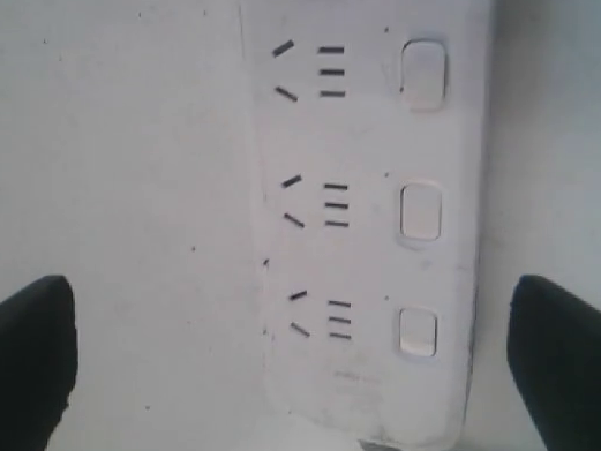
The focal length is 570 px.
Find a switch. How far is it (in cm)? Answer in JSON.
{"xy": [418, 323], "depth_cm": 17.2}
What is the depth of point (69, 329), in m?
0.12
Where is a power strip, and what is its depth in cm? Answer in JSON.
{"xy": [366, 8], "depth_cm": 14.5}
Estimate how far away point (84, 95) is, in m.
0.23
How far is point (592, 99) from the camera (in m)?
0.16
